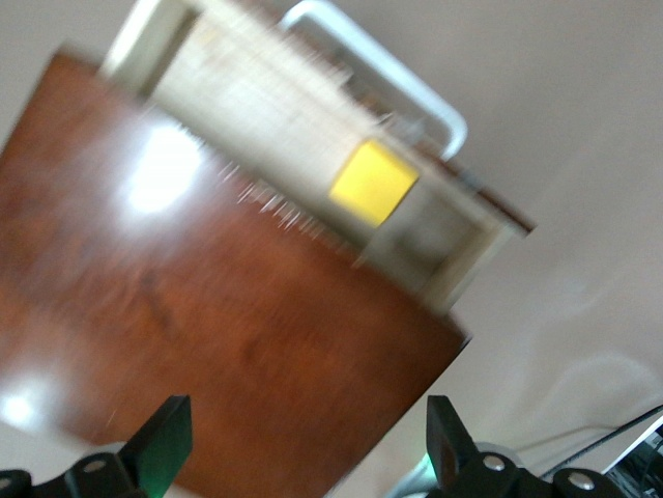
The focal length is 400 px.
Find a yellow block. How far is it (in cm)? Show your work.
Position in the image: (376, 178)
Edge pixels: (351, 211), (393, 155)
Apparent size = sqrt((393 - 351)**2 + (211 - 155)**2) = 70 px
Actual size ~ 5.6 cm
Depth = focal length * actual size / apparent size = 400 * 5.6 / 70 = 32.0 cm
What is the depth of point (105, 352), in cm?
30.4
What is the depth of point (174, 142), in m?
0.26
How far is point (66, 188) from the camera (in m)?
0.27
